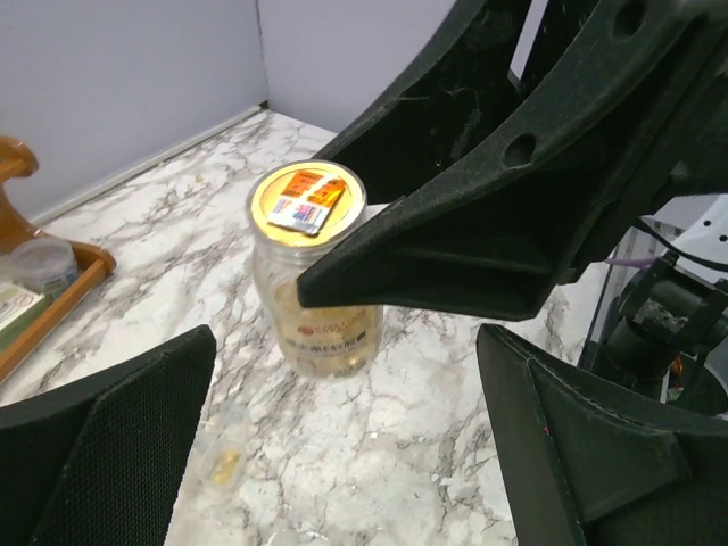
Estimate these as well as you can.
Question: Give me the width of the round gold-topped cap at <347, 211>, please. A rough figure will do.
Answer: ~0.04 m.

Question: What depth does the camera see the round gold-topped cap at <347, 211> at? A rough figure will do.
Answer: ~0.14 m.

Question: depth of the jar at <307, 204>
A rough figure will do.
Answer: ~0.14 m.

